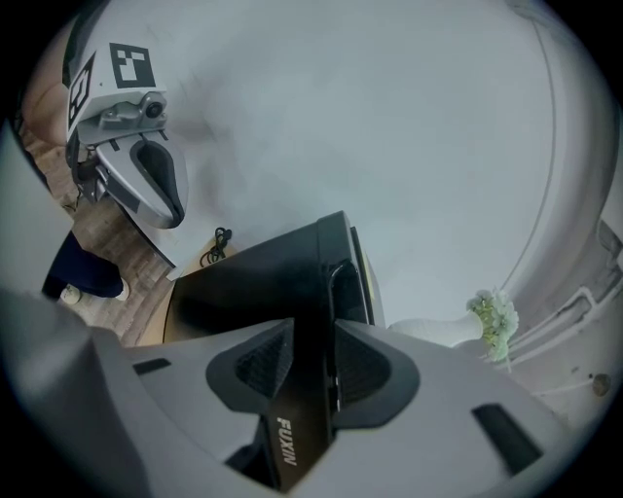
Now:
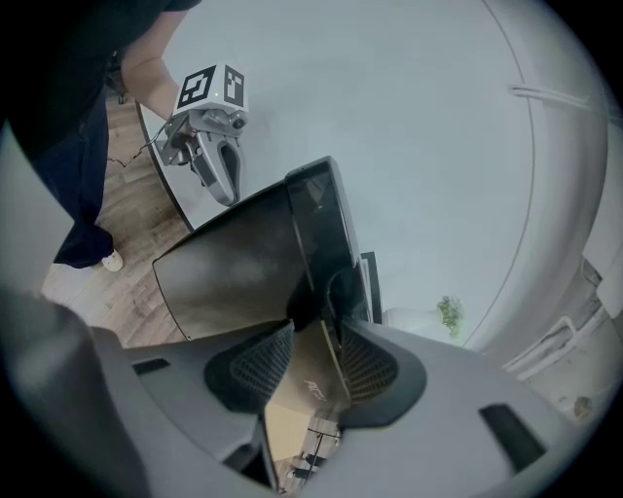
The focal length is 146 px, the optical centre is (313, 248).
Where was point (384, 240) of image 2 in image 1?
[374, 210]
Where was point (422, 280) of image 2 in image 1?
[433, 261]
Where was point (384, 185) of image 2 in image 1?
[361, 117]
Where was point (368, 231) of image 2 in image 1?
[348, 199]
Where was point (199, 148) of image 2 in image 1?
moved
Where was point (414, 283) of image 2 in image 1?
[421, 266]
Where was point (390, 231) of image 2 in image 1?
[383, 193]
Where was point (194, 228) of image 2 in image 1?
[147, 235]
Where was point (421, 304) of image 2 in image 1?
[429, 290]
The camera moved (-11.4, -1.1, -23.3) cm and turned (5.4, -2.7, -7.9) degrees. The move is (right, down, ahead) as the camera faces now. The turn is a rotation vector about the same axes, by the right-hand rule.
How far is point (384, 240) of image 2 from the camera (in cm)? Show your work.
In image 1: (374, 210)
Lens distortion: small
Corrected for the turn = (374, 210) rotated by (-5.4, 2.7, 7.9) degrees = (385, 233)
Shift in y = 233 - 240 = -7 px, too small to triangulate
Estimated depth: about 64.7 cm
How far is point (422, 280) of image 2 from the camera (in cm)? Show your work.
In image 1: (433, 261)
Lens distortion: too large to triangulate
Estimated depth: about 71.6 cm
